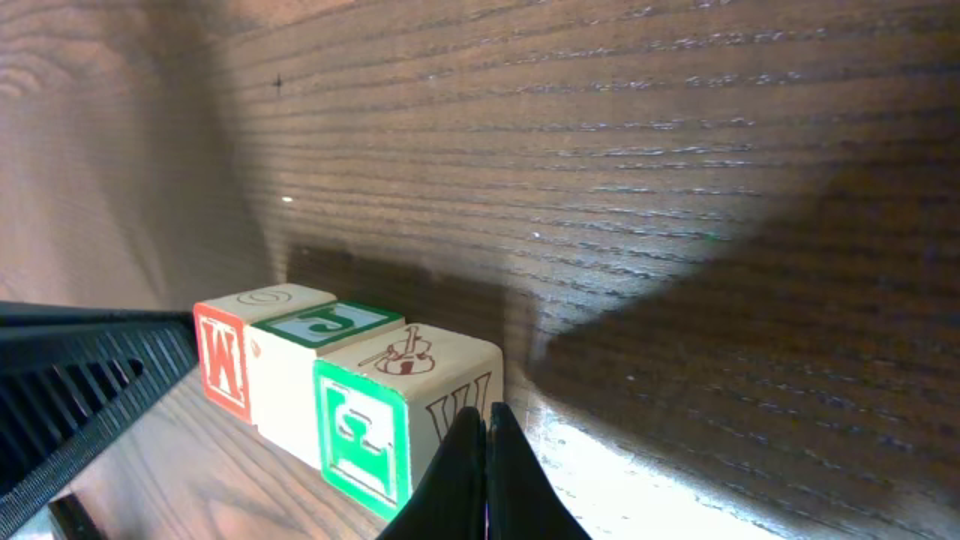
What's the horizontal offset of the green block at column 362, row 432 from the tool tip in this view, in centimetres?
left 2.2 cm

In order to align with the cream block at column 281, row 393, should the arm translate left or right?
left

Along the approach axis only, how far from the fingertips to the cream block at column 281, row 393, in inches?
0.7 in

